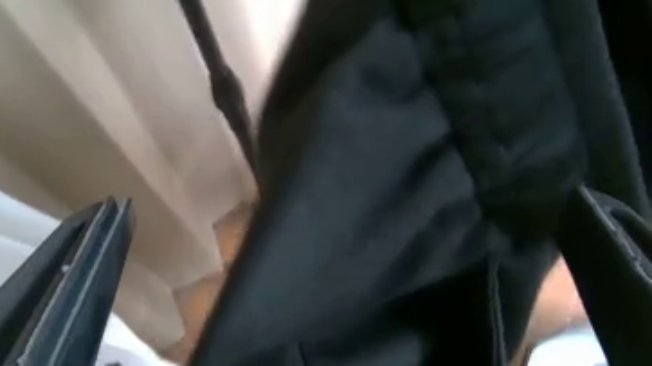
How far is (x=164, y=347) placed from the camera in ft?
3.926

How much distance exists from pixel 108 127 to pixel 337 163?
2.429ft

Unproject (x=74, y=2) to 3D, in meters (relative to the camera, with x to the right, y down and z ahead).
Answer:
(-0.307, -0.219, 0.731)

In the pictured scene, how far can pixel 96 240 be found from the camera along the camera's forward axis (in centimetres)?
14.0

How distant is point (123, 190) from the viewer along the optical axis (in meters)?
0.931

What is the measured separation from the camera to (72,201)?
895 mm

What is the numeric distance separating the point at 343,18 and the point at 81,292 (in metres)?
0.086

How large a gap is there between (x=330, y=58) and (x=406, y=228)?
0.062m

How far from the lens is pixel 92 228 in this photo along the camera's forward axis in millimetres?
143

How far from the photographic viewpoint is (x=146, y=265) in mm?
1162

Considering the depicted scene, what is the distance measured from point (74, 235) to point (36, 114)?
26.61 inches

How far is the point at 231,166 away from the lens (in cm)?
127.7

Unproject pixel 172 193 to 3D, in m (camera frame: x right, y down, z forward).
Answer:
(-0.281, 0.020, 1.075)

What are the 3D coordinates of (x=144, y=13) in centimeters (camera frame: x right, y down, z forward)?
(-25.8, -24.0, 85.5)

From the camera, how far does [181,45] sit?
37.43 inches

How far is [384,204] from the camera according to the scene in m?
0.169
